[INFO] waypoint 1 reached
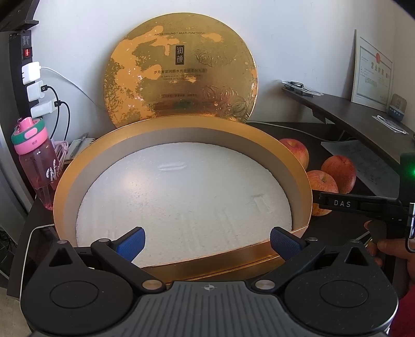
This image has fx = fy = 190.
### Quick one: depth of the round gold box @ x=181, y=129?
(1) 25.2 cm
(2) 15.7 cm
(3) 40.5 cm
(3) 40.5 cm

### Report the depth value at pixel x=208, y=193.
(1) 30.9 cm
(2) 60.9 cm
(1) 30.9 cm

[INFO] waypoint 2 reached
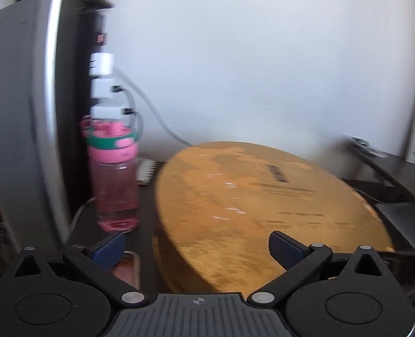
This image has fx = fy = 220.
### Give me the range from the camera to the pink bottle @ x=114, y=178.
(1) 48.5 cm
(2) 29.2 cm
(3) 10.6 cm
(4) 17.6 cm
(2) 29.2 cm

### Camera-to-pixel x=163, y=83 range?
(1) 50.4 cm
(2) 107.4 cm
(1) 50.4 cm

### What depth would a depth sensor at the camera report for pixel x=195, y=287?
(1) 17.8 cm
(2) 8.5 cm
(1) 17.8 cm

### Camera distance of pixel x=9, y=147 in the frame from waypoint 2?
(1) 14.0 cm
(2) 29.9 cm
(2) 29.9 cm

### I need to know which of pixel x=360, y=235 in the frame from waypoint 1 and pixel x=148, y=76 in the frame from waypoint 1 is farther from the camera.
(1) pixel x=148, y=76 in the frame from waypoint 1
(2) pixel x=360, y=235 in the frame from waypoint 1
(1) pixel x=148, y=76 in the frame from waypoint 1

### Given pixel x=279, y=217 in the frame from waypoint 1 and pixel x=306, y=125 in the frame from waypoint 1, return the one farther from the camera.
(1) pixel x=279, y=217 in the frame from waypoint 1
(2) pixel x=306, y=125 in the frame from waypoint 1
(2) pixel x=306, y=125 in the frame from waypoint 1

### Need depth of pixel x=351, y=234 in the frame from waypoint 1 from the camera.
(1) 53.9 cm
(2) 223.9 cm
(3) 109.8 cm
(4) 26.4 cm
(4) 26.4 cm

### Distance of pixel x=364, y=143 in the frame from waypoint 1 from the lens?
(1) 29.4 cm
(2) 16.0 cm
(1) 29.4 cm

